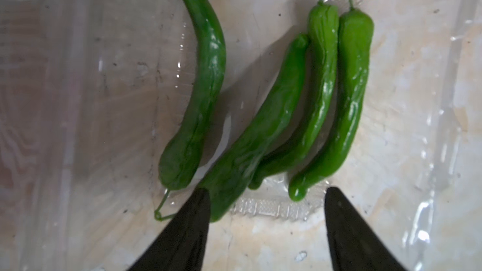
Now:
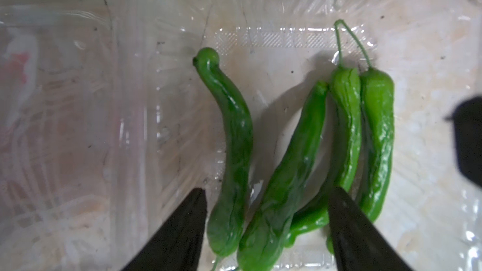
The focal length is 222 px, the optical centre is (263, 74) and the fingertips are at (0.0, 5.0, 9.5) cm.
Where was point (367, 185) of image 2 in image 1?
[335, 129]
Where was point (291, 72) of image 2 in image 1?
[279, 15]
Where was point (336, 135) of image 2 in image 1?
[311, 78]
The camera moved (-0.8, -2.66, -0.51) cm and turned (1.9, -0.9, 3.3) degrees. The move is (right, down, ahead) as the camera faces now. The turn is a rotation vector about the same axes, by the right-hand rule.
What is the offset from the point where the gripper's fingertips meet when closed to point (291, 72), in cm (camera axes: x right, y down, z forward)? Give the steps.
In image 1: (279, 15)
Lens distortion: small
Corrected for the turn = (279, 15) rotated by (-1.9, 0.9, -3.3) degrees = (279, 22)
Shift in y = 22 - 72 = -50 px
Pixels from centre = 22 - 74 = -52 px
Depth = (focal length × move down - pixels from centre × move ahead) / shift = (222 × (-2.66) - (-52) × (-0.51)) / (-50) = (-590.52 - 26.52) / (-50) = -617.04 / (-50) = 12.3 cm
Right of the camera = (x - centre x) × depth / focal length = (291 - 263) × 12.3 / 222 = 1.6 cm
Down from the camera = (y - centre y) × depth / focal length = (72 - 74) × 12.3 / 222 = -0.1 cm
From the fingertips = (right, down, depth) - fingertips = (1.6, -0.1, 12.3) - (0.0, 5.0, 9.5) = (1.6, -5.1, 2.8) cm
Would closing now pinch that exact spot? no
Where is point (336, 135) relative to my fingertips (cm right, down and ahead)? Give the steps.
In image 1: (311, 78)
Lens distortion: small
Corrected for the turn = (311, 78) rotated by (-1.9, 0.9, -3.3) degrees = (315, 83)
Shift in y = 83 - 135 = -52 px
Pixels from centre = 83 - 74 = 9 px
Depth = (focal length × move down - pixels from centre × move ahead) / shift = (222 × (-2.66) - 9 × (-0.51)) / (-52) = (-590.52 - (-4.59)) / (-52) = -585.93 / (-52) = 11.3 cm
Right of the camera ≈ 3.7 cm
Down from the camera ≈ 2.9 cm
From the fingertips = (right, down, depth) - fingertips = (3.7, 2.9, 11.3) - (0.0, 5.0, 9.5) = (3.7, -2.1, 1.8) cm
Would closing now pinch that exact spot? no
